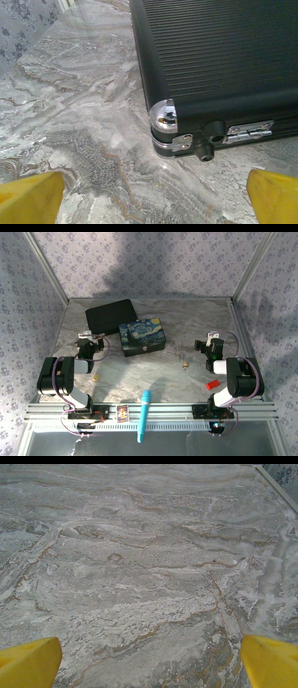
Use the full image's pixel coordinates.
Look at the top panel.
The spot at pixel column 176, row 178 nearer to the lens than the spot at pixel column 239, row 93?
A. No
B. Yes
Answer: A
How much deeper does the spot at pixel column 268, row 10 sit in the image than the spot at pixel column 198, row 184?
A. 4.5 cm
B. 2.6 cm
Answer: B
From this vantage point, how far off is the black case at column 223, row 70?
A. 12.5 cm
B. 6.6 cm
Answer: A
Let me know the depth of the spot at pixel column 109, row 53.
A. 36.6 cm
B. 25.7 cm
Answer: B
